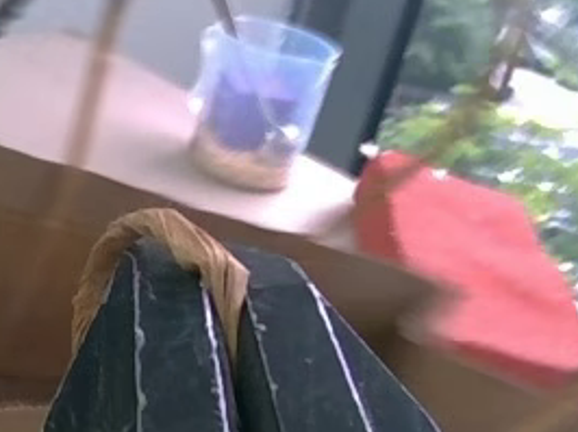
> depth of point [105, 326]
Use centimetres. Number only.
7.4
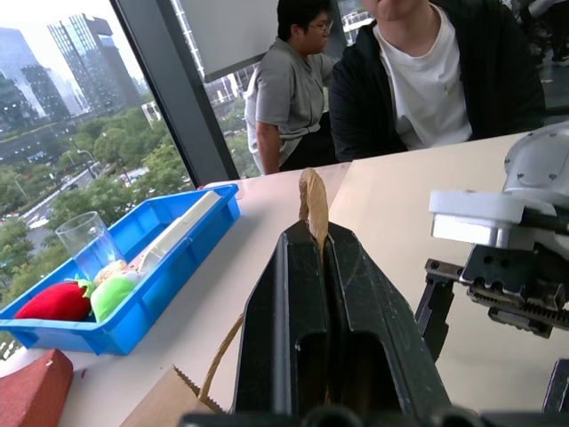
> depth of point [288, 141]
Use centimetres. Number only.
133.9
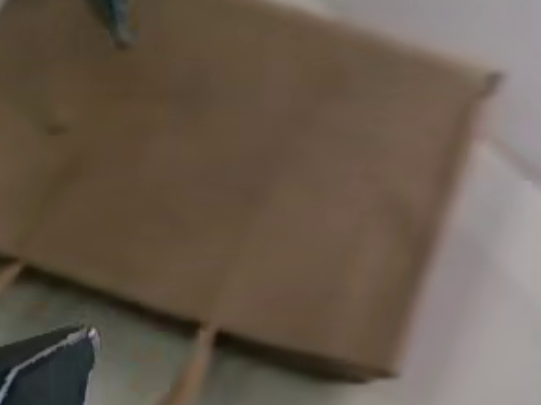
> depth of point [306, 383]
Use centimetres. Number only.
24.3
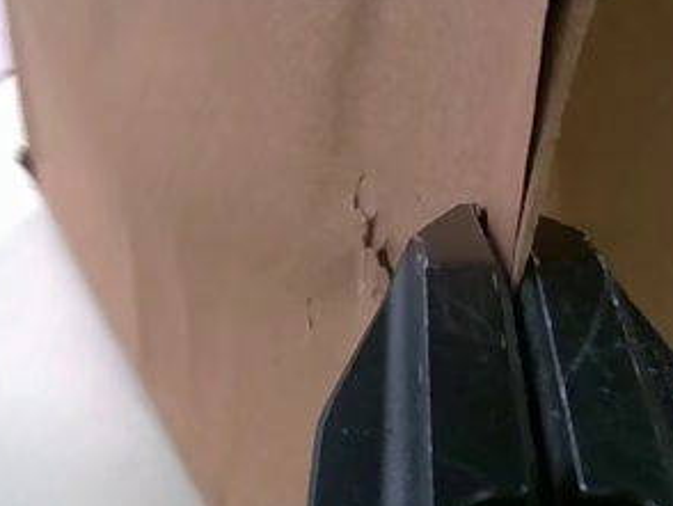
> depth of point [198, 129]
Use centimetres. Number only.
15.5
